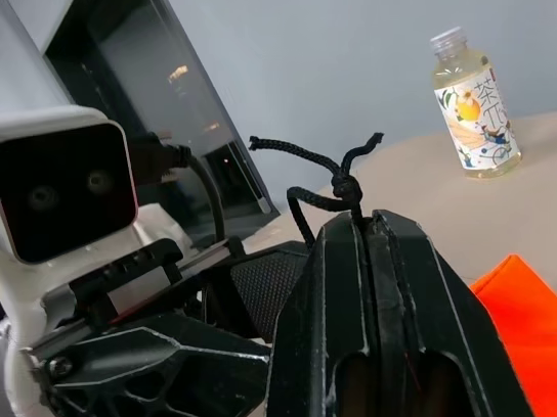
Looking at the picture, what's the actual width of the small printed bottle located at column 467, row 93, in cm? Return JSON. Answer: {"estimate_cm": 6.4}
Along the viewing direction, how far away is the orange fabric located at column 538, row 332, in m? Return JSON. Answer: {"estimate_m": 0.195}
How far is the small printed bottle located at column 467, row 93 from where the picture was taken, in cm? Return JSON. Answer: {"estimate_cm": 44.1}
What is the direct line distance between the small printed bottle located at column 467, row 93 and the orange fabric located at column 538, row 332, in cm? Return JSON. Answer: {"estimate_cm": 30.6}
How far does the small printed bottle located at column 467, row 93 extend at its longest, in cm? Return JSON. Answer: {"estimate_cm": 17.2}
